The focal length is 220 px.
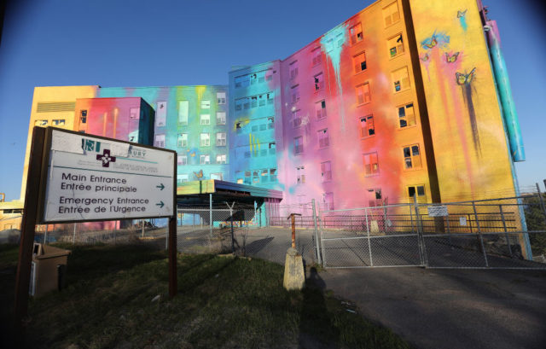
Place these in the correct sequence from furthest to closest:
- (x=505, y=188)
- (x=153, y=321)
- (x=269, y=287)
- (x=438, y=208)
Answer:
(x=505, y=188) → (x=438, y=208) → (x=269, y=287) → (x=153, y=321)

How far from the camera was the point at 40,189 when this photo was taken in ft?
12.2

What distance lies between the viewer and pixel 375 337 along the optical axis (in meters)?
3.46

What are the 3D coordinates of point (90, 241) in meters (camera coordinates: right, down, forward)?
(-12.48, 4.62, 14.89)

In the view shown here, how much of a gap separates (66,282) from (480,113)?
25352mm

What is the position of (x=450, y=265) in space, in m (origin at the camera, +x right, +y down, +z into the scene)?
(6.69, 3.43, 8.17)

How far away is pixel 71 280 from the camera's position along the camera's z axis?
645 cm

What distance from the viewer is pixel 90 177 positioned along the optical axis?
4344mm

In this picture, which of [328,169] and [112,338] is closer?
[112,338]

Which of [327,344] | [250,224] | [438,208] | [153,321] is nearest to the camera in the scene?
[327,344]

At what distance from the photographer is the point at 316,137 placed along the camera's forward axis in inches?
1041

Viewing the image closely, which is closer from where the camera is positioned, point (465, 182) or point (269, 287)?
point (269, 287)

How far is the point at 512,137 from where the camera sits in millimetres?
16422

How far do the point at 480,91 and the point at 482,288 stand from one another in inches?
703

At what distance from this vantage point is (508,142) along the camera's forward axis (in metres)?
16.4

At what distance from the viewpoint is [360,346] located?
3291 mm

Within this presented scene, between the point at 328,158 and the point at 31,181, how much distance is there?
23.8 metres

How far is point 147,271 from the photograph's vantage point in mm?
7227

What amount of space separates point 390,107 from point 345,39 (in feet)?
33.4

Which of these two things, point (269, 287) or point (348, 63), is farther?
point (348, 63)

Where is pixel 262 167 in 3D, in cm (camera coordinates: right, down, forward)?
(-149, -95, 3036)

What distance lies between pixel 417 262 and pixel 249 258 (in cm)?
671

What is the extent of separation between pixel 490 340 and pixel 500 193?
1740 cm
